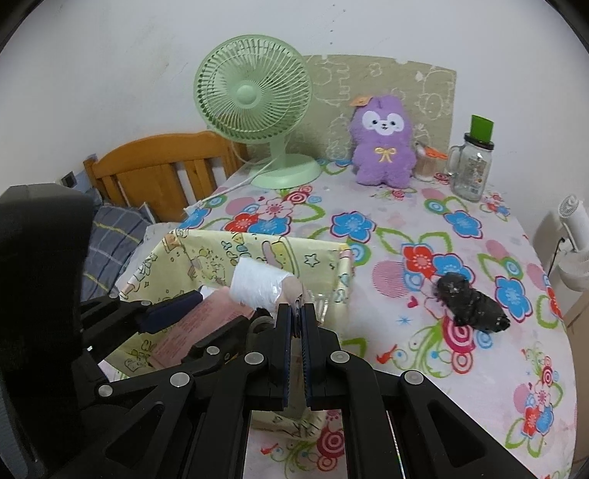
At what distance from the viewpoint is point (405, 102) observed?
0.456 meters

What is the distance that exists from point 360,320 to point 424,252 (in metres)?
0.158

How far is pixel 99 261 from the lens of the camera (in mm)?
655

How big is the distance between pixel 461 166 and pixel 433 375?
42.6cm

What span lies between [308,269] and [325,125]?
0.474m

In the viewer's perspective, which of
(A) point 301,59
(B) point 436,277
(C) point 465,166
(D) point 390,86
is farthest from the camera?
(D) point 390,86

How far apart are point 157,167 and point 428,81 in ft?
2.947

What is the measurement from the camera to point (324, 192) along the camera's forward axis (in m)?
0.473

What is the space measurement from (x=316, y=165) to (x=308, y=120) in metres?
0.141

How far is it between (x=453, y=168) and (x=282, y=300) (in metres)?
0.513

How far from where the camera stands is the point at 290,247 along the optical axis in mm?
213

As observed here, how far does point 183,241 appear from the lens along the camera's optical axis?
9.68 inches

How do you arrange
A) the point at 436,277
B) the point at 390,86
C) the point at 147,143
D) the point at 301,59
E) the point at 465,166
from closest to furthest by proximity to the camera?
the point at 436,277 < the point at 301,59 < the point at 465,166 < the point at 390,86 < the point at 147,143

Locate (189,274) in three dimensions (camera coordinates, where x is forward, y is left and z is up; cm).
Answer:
(26.5, 12.7, -4.2)

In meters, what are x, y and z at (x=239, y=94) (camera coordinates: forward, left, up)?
(0.336, 0.091, 0.243)

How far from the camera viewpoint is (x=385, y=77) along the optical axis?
43.4 centimetres

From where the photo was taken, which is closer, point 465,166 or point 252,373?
point 252,373

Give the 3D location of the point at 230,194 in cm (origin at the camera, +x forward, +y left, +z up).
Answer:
(50.7, 14.2, 10.1)

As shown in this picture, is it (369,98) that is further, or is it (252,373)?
(369,98)

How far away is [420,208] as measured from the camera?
403 millimetres

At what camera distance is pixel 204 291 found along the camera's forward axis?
0.284 metres

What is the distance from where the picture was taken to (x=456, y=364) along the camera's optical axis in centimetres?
18.2

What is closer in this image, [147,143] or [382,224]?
[382,224]
